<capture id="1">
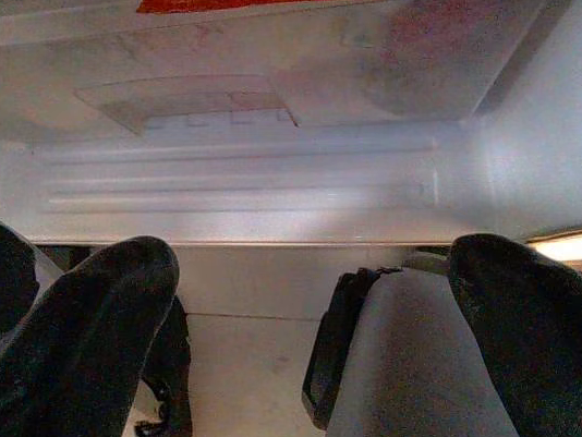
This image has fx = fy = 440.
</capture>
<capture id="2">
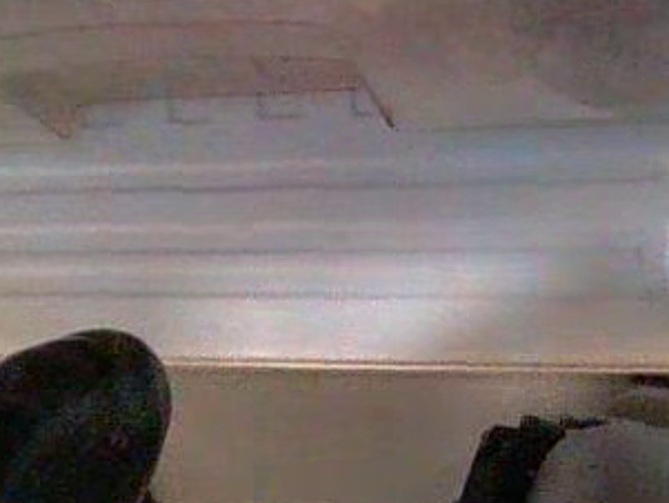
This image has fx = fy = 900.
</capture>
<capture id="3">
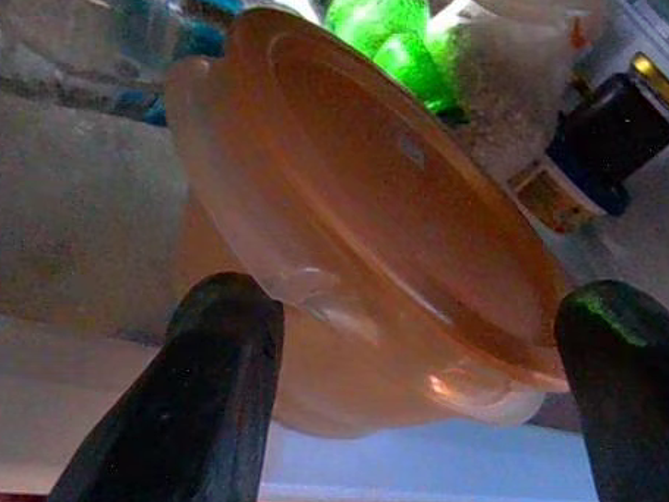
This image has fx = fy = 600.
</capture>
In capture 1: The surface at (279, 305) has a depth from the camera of 0.561 m.
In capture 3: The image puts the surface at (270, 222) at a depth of 0.103 m.
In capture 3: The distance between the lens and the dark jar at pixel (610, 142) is 0.439 m.
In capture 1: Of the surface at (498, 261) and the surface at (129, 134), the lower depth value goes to the surface at (498, 261).
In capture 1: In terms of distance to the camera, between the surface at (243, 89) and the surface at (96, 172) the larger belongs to the surface at (96, 172).
